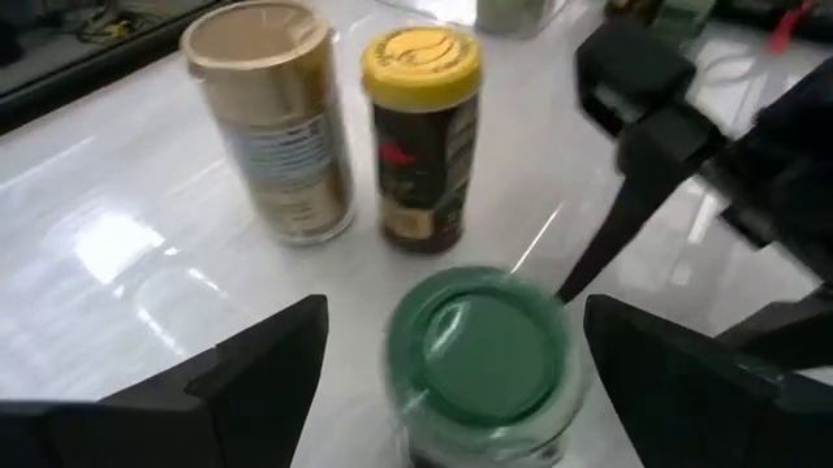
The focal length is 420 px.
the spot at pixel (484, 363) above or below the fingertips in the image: Below
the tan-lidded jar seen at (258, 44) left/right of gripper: Left
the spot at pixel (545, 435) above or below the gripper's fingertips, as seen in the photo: Below
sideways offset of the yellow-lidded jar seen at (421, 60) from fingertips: 0.4 inches left
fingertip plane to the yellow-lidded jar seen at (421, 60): 3.0 inches
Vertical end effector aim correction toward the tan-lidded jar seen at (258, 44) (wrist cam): Up
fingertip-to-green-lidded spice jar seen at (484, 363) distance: 0.8 inches
